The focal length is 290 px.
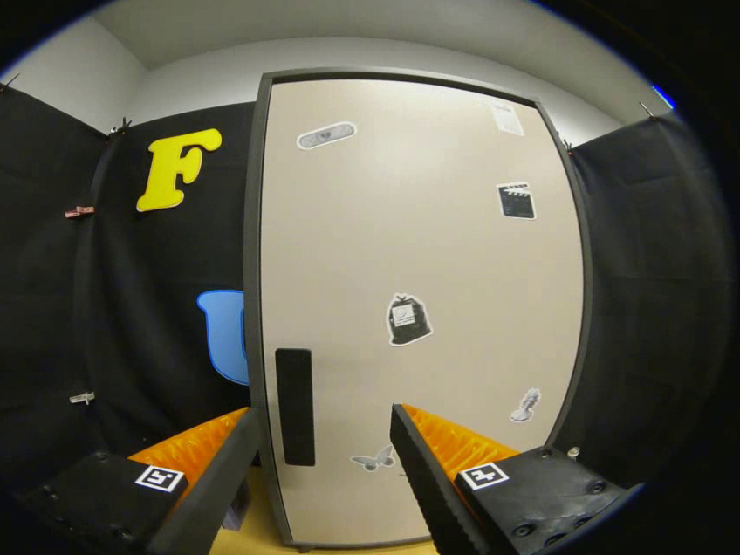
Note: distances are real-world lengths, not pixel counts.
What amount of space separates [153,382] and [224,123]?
0.874 m

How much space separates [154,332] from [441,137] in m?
0.784

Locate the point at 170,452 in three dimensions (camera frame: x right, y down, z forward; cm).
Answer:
(-7.4, 7.9, 7.0)

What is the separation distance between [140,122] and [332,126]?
0.942 metres

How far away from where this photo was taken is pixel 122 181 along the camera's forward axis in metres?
0.569

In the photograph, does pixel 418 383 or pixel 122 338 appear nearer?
pixel 418 383

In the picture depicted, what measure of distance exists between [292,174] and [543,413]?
35.6 cm

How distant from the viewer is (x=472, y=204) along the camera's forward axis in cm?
22.8

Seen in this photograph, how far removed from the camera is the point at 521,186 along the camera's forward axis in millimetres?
234

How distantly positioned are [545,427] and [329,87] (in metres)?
0.463

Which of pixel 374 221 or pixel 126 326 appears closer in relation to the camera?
pixel 374 221

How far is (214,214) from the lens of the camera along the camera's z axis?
2.021 ft

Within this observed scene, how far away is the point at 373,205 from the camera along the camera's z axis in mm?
221

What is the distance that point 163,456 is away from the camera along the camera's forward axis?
6.5 cm

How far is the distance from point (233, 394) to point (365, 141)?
2.298ft

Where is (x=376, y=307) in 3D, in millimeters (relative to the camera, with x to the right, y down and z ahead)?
(5, 26, 216)

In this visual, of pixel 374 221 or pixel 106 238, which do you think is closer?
pixel 374 221

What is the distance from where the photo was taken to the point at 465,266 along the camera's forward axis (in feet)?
0.737

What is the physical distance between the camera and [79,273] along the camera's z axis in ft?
1.617

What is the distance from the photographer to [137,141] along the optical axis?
0.583m

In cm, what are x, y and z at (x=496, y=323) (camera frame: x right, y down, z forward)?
(11.0, 4.3, 22.5)
